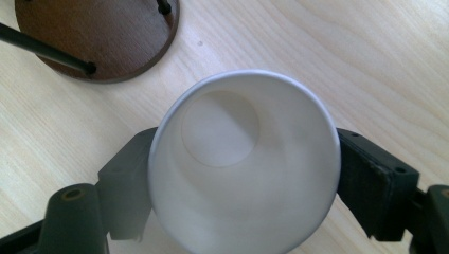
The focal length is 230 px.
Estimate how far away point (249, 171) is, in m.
0.131
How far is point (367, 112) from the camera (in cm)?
17.0
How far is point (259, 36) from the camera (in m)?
0.168
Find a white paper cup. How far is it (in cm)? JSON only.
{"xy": [244, 170], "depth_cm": 13.6}
